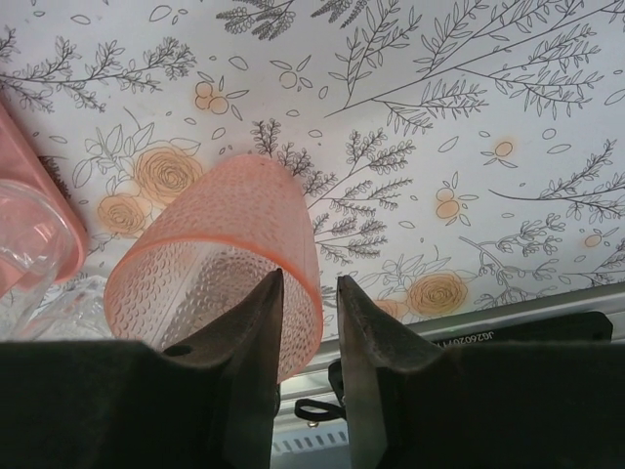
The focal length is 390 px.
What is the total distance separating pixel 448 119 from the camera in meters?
0.19

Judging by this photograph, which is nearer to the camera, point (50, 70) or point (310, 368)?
point (50, 70)

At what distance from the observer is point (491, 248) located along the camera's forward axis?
23.4 centimetres

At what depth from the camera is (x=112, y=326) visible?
0.453ft

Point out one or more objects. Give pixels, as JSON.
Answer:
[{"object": "pink dimpled glass", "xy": [225, 225]}]

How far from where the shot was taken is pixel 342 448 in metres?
0.36

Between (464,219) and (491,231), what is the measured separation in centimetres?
2.0

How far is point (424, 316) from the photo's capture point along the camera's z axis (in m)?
0.27

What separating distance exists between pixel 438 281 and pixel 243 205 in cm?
15.7

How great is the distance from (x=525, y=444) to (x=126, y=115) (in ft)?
0.69

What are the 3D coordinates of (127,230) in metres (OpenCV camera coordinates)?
(-0.113, -0.002, 0.231)

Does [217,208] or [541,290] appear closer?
[217,208]

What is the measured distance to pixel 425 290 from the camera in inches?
9.95

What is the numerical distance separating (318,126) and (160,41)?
83 millimetres

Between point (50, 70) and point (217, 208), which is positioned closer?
point (217, 208)

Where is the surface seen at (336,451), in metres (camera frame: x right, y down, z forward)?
(0.021, 0.212, 0.369)

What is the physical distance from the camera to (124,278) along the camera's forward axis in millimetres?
141

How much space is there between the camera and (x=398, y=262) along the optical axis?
9.46 inches
